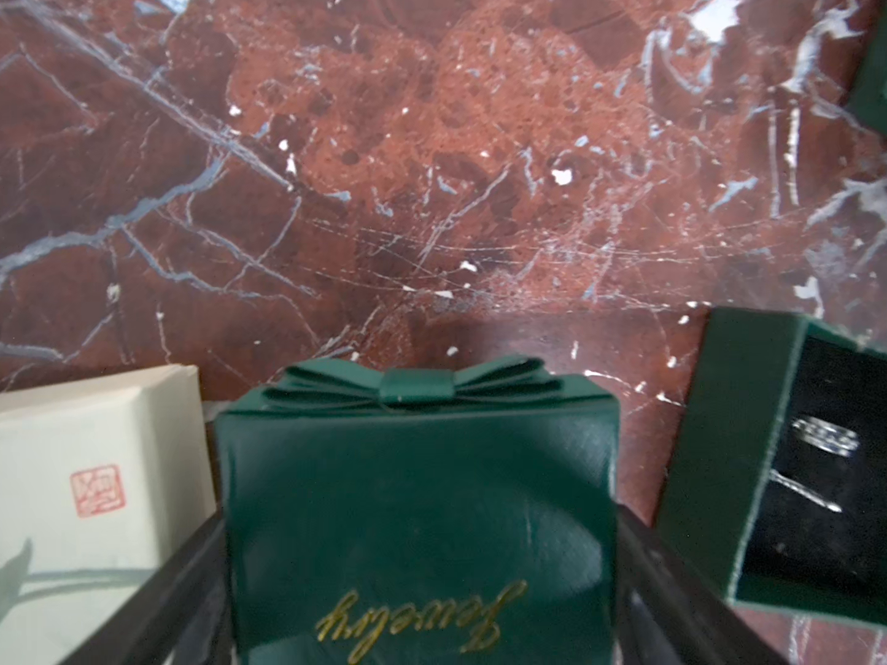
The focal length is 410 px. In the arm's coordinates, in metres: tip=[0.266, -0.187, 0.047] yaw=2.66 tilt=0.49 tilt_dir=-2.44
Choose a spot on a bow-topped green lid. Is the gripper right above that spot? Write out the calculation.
Bow-topped green lid: at (418, 471)
Going straight down, the gripper lands at: (431, 529)
Gap right in the image ≈ -0.005 m
Gap up in the image ≈ 0.020 m
Image right, in the arm's axes = (cos(yaw), sin(yaw)) = (cos(2.66), sin(2.66)) = (-0.886, 0.463)
Image up, in the arm's axes = (-sin(yaw), cos(yaw)) = (-0.463, -0.886)
Move = gap right × image right + gap up × image up = -0.005 × (-0.886, 0.463) + 0.020 × (-0.463, -0.886) = (-0.005, -0.020) m
New position = tip + move = (0.266, -0.187) + (-0.005, -0.020) = (0.261, -0.207) m
Distance to move = √((-0.005)² + (-0.020)²) = 0.021 m
Lined up (within 0.02 m)? 0.021 ≥ 0.02, so no
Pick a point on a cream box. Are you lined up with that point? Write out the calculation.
Cream box: at (5, 490)
Going straight down, the gripper lands at: (431, 529)
Gap right in the image ≈ -0.084 m
Gap up in the image ≈ 0.017 m
Image right, in the arm's axes = (cos(yaw), sin(yaw)) = (cos(2.66), sin(2.66)) = (-0.886, 0.463)
Image up, in the arm's axes = (-sin(yaw), cos(yaw)) = (-0.463, -0.886)
Move = gap right × image right + gap up × image up = -0.084 × (-0.886, 0.463) + 0.017 × (-0.463, -0.886) = (0.067, -0.054) m
New position = tip + move = (0.266, -0.187) + (0.067, -0.054) = (0.333, -0.241) m
Distance to move = √(0.067² + (-0.054)²) = 0.086 m
Lined up (within 0.02 m)? 0.086 ≥ 0.02, so no
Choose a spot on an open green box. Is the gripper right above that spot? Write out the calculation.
Open green box: at (731, 438)
Going straight down, the gripper lands at: (431, 529)
Gap right in the image ≈ 0.101 m
Gap up in the image ≈ 0.007 m
Image right, in the arm's axes = (cos(yaw), sin(yaw)) = (cos(2.66), sin(2.66)) = (-0.886, 0.463)
Image up, in the arm's axes = (-sin(yaw), cos(yaw)) = (-0.463, -0.886)
Move = gap right × image right + gap up × image up = 0.101 × (-0.886, 0.463) + 0.007 × (-0.463, -0.886) = (-0.093, 0.041) m
New position = tip + move = (0.266, -0.187) + (-0.093, 0.041) = (0.173, -0.146) m
Distance to move = √((-0.093)² + 0.041²) = 0.102 m
Lined up (within 0.02 m)? 0.102 ≥ 0.02, so no
